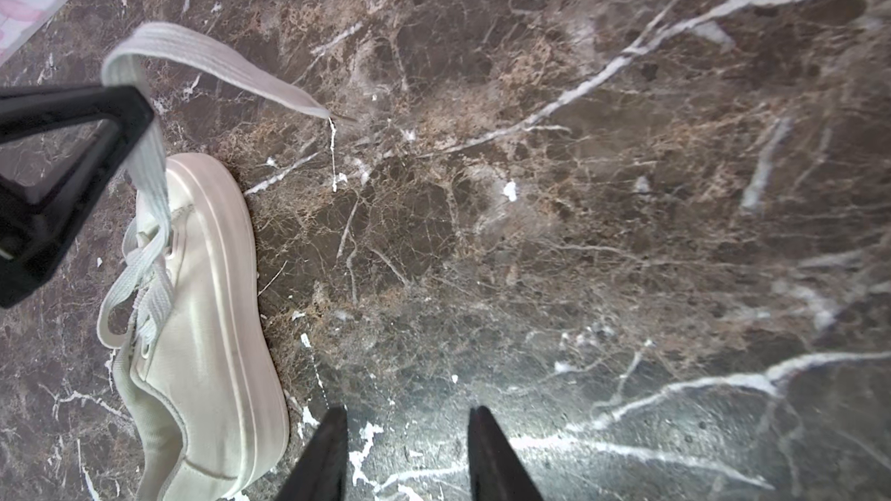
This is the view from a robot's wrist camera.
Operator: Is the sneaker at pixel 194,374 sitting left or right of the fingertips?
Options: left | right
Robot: left
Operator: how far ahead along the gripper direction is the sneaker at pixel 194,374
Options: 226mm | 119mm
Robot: 119mm
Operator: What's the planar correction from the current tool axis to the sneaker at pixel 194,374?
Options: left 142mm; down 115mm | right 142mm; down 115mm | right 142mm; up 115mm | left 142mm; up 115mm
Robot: left 142mm; down 115mm
